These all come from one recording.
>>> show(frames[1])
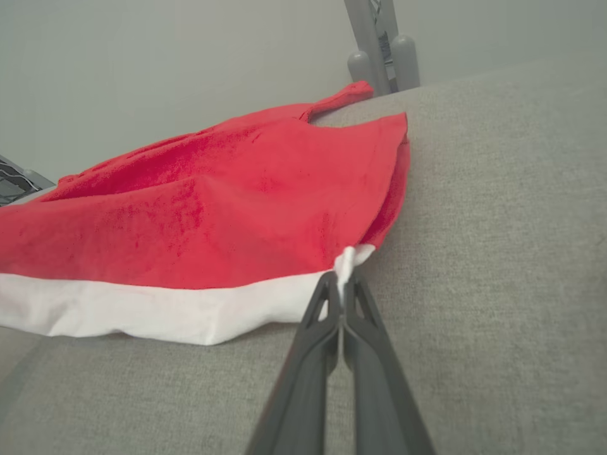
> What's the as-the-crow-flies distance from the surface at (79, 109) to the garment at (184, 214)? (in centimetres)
72.7
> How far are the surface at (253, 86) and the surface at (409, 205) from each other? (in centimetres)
53.4
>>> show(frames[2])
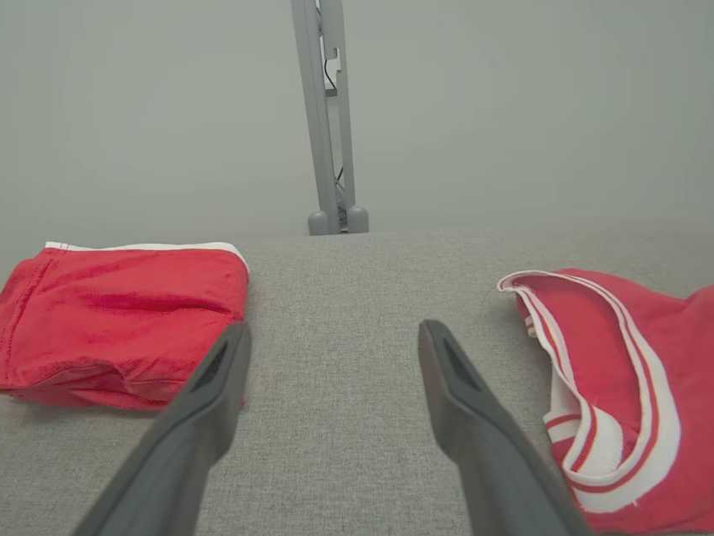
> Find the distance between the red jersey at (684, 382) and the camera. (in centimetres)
22.9
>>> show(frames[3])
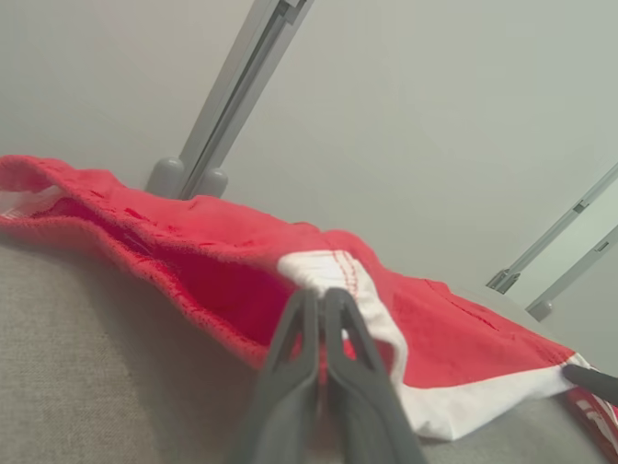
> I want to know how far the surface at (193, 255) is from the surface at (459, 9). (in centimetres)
66.7
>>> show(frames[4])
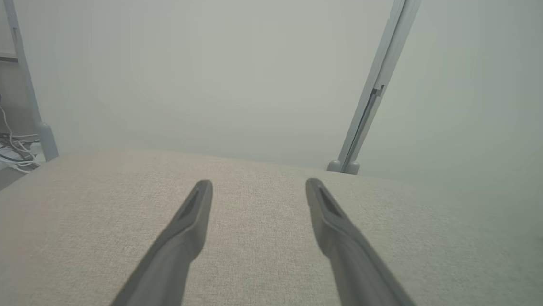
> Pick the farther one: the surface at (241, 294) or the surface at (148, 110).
surface at (148, 110)
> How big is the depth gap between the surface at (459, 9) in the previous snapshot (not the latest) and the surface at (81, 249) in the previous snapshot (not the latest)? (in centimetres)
46.3
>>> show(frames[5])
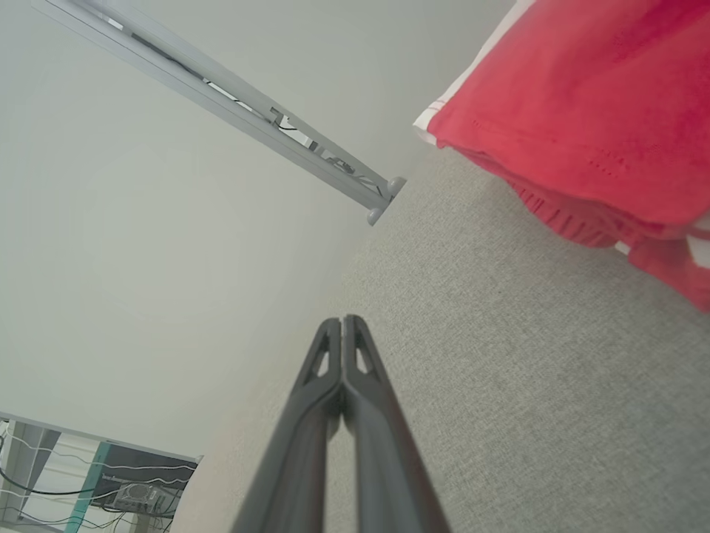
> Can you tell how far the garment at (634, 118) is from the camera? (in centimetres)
12.7
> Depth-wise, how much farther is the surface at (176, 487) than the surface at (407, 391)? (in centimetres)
113.4
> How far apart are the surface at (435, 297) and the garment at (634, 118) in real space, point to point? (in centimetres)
15.2
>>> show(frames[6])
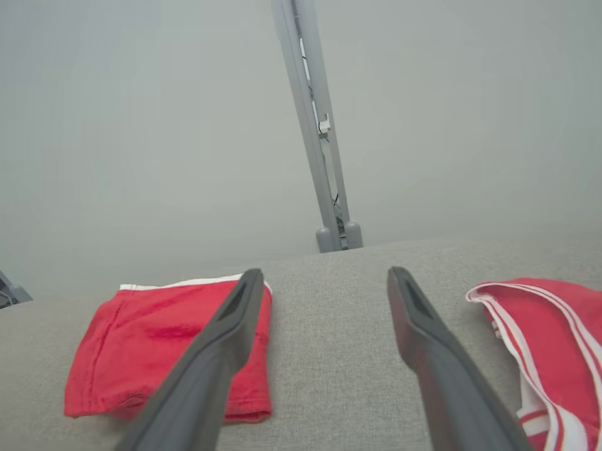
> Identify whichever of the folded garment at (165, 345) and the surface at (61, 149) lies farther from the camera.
surface at (61, 149)
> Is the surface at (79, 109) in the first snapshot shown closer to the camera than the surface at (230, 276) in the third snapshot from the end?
no
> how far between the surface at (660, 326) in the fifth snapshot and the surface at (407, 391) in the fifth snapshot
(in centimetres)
13.5
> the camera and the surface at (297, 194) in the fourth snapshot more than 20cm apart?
yes
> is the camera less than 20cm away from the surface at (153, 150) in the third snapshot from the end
no
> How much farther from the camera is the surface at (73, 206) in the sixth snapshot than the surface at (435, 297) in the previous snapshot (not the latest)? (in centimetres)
56.6
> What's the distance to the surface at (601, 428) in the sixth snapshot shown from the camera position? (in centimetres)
14.7
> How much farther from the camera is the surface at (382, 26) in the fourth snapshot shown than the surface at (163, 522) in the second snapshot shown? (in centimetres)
60.7
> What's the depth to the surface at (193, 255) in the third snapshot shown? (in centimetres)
17.8
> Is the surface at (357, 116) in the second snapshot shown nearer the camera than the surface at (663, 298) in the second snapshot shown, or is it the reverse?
surface at (663, 298) in the second snapshot shown
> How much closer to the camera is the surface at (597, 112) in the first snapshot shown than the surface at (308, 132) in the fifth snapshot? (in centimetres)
52.7
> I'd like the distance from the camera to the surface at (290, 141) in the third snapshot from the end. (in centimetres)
78.0
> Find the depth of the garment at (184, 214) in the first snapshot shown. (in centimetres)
19.8
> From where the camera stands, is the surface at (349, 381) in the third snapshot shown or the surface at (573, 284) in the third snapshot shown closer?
surface at (349, 381) in the third snapshot shown
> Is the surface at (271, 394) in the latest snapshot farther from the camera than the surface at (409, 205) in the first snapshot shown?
yes
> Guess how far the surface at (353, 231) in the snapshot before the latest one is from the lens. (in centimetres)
77.8
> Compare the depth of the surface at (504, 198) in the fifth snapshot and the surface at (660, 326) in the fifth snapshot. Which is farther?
surface at (504, 198) in the fifth snapshot
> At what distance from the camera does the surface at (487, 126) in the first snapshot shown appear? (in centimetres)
18.5
